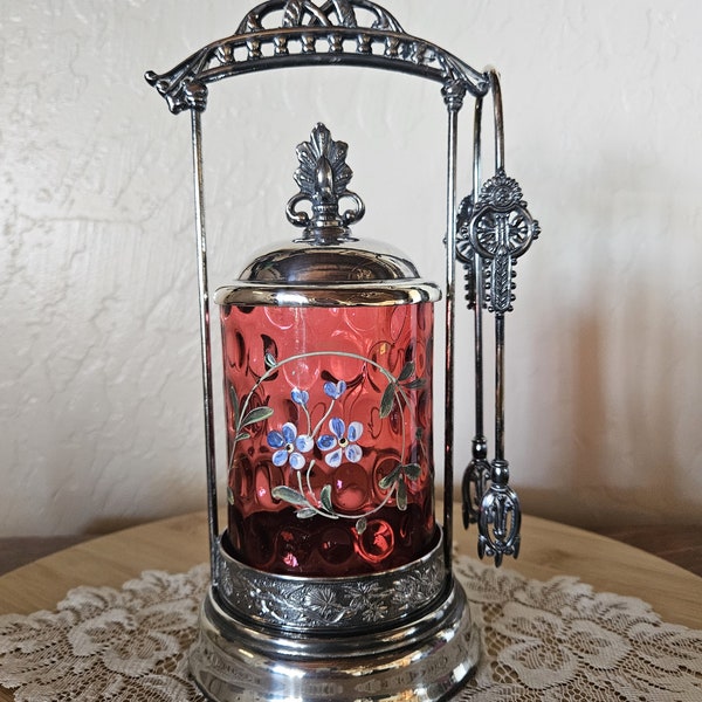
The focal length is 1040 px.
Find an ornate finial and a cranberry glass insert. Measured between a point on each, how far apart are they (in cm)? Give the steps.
Ornate finial: at (323, 188), depth ~ 41.4 cm
Cranberry glass insert: at (329, 436), depth ~ 40.1 cm
Gap across the image ~ 9.8 cm
Depth gap = 41.4 - 40.1 = 1.3 cm
Total distance = sqrt(gap across the image**2 + depth gap**2) = sqrt(9.8**2 + 1.3**2) = 9.9 cm
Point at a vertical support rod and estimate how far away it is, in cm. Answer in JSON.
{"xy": [205, 341], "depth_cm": 42.3}
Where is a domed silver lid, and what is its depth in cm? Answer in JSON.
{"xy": [327, 248], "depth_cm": 40.3}
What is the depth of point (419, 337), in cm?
41.9
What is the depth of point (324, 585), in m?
0.40
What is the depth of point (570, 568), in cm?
50.6
